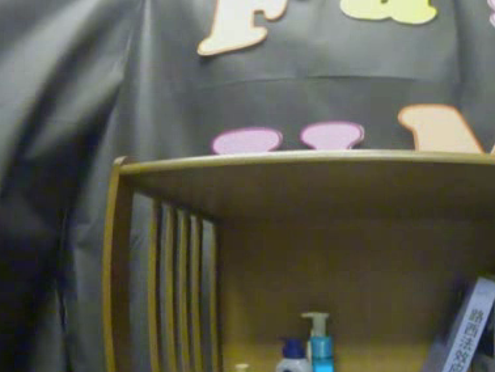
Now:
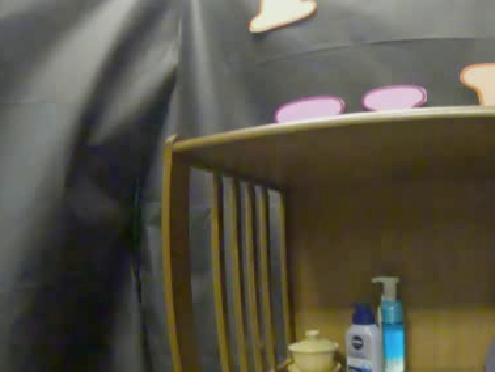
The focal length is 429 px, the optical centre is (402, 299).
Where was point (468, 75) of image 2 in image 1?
[405, 116]
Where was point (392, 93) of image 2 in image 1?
[330, 129]
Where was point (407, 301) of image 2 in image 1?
[336, 337]
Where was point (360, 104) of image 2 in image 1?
[298, 138]
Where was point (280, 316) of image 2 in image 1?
[209, 348]
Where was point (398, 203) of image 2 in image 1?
[329, 239]
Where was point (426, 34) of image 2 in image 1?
[369, 71]
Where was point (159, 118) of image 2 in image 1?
[95, 136]
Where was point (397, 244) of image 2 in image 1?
[326, 280]
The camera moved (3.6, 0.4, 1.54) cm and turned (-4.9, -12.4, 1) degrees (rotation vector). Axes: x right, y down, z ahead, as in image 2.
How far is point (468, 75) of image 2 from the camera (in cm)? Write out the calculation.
Match in image 1: (405, 116)
Lens distortion: too large to triangulate
Depth ~ 71.5 cm
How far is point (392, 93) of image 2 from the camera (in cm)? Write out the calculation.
Match in image 1: (330, 129)
Lens distortion: too large to triangulate
Depth ~ 73.8 cm
